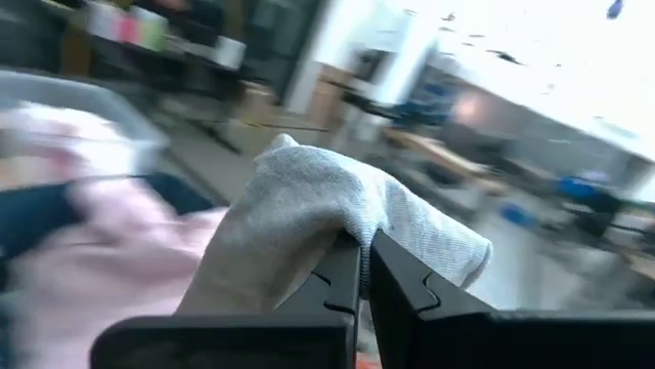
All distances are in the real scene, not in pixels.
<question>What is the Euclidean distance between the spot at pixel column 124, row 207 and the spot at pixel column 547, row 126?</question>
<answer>423 cm.</answer>
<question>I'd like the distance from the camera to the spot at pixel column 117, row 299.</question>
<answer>32 cm.</answer>
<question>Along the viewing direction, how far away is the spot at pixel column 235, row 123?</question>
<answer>411 cm.</answer>
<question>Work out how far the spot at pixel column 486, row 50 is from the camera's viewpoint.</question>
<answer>359 cm.</answer>
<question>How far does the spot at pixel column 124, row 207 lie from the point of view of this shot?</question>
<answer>37 cm.</answer>
